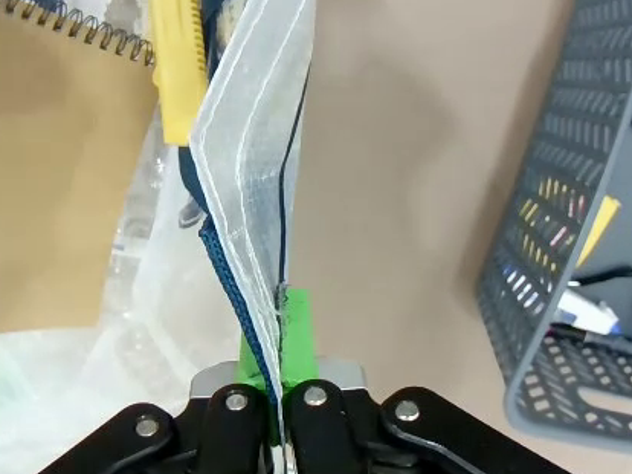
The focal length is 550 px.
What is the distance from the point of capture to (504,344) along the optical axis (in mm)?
273

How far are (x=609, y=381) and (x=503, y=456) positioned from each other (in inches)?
11.89

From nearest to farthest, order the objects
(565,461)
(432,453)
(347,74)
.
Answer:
(432,453) < (347,74) < (565,461)

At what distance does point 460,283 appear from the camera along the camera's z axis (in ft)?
1.207

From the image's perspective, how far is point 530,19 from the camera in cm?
32.1

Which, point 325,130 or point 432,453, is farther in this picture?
point 325,130

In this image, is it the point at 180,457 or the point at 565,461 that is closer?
the point at 180,457

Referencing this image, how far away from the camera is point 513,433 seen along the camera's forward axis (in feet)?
1.313

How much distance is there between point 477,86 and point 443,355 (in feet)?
0.612

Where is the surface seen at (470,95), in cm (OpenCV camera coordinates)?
(10.0, -8.9, 33.5)

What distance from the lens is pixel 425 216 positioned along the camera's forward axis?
1.170 ft

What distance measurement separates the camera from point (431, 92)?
0.336m

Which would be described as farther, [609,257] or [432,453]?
[609,257]

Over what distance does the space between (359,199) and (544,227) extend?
0.125 m

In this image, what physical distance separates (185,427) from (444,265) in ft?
0.937

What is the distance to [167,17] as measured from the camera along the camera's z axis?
0.231 metres

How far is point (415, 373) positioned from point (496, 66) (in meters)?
0.219

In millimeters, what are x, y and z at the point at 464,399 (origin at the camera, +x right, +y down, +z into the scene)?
(111, 122, 392)

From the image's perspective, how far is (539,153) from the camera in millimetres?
312

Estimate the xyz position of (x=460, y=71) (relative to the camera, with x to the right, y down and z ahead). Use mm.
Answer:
(92, -104, 331)

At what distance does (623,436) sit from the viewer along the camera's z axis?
26.1 cm

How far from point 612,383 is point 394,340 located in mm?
158

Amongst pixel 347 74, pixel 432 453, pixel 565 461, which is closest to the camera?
pixel 432 453
